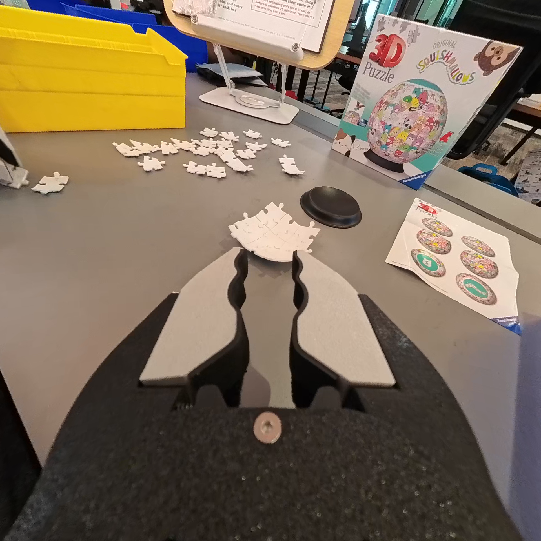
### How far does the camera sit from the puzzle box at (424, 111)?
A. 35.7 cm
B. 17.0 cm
A

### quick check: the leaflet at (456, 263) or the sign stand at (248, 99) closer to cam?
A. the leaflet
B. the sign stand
A

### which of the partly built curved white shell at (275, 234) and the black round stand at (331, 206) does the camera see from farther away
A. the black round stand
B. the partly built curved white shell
A

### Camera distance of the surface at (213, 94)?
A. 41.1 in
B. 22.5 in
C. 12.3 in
B

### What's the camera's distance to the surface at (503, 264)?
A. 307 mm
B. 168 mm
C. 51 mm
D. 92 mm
A

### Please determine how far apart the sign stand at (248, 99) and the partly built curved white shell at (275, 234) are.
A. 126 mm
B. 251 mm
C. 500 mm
C

